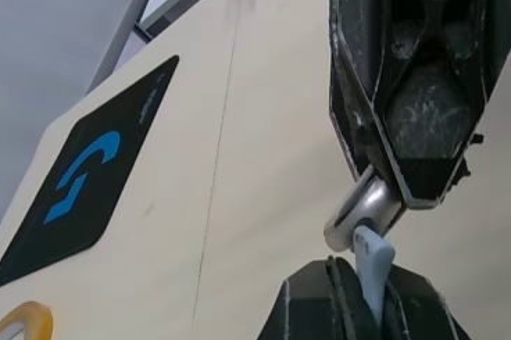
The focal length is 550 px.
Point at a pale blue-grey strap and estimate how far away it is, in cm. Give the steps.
Location: (371, 262)
Opposite edges: (374, 231), (374, 318)
Apparent size = 318 - 231 = 87 px
True size ~ 1.3 cm
Depth = focal length * true size / apparent size = 550 * 1.3 / 87 = 8.2 cm
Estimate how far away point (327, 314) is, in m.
0.071
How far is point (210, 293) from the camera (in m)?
0.345
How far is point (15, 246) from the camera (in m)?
0.653
